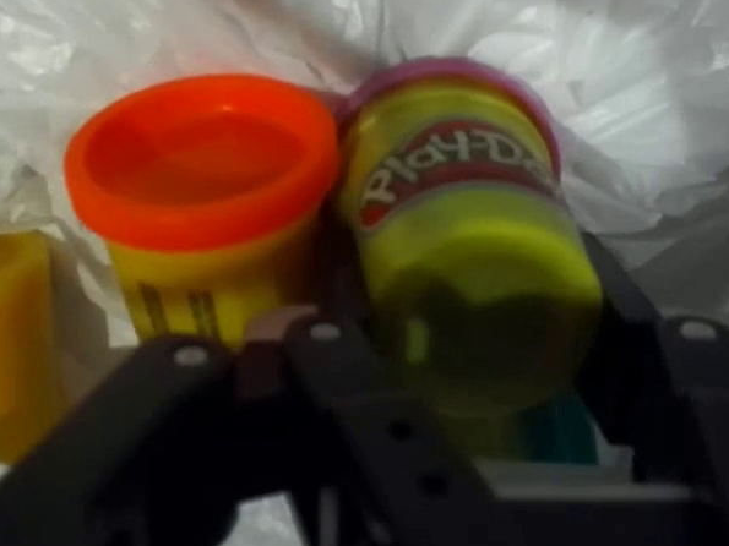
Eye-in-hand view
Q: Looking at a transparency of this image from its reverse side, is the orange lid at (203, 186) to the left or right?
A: right
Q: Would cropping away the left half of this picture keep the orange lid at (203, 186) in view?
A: no
